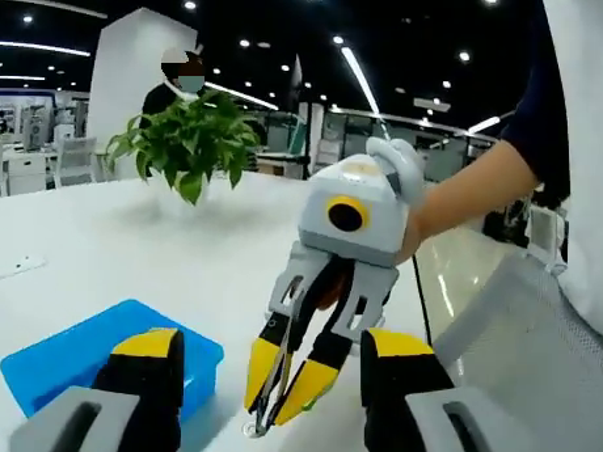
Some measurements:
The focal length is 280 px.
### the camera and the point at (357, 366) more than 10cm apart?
Yes

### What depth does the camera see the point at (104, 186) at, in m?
The camera is 0.899m from the point at (104, 186).

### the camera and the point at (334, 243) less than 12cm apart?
No

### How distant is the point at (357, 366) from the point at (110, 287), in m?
Around 0.346m, point to point.

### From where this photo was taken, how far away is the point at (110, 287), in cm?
Depth: 32.4cm.

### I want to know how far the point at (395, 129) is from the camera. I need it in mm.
I'd say 5297mm.

